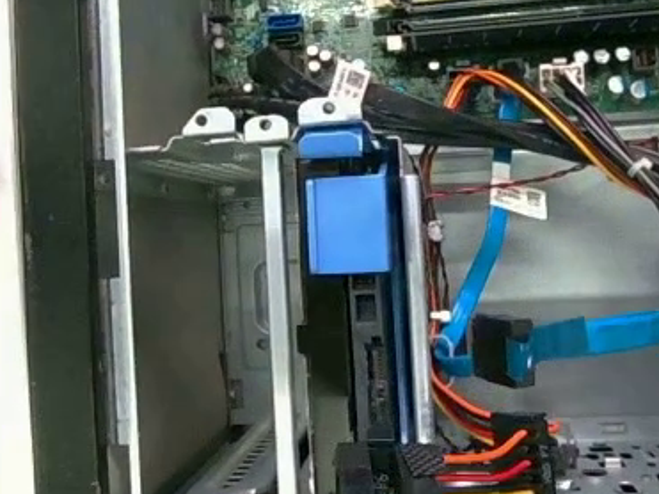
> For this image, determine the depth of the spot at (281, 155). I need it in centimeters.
20 cm
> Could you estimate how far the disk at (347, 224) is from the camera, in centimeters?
19 cm
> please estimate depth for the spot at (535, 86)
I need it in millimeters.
302 mm
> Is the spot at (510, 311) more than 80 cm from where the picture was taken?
No
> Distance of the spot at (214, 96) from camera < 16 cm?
No
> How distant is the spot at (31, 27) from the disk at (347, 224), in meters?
0.10 m
